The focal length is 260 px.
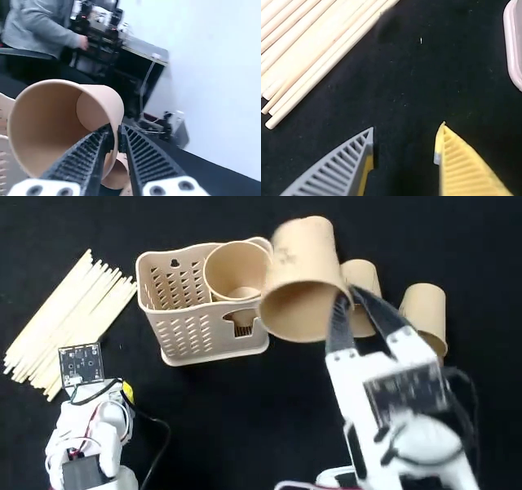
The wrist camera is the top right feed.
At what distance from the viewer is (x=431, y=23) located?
17.4 centimetres

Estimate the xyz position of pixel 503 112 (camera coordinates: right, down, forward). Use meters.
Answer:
(0.066, 0.009, 0.154)

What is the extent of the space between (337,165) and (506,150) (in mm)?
98

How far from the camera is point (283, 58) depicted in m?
0.173

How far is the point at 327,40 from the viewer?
0.174 meters

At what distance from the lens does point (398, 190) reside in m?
0.146

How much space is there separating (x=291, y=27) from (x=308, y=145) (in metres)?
0.083

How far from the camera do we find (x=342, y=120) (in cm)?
16.0

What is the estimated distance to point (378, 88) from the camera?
0.164 meters

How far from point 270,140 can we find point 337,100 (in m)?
0.048

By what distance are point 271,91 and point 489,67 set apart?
141mm

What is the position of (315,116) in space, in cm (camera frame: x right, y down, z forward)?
(-4.8, 1.1, 16.2)

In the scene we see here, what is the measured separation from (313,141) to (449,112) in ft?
0.280

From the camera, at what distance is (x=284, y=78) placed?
16.9 cm

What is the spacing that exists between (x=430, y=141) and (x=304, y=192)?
8.2 cm

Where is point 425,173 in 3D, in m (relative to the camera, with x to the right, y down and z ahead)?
(0.020, 0.043, 0.148)

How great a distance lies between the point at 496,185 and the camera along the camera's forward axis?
0.294 ft

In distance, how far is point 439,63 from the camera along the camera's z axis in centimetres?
16.5
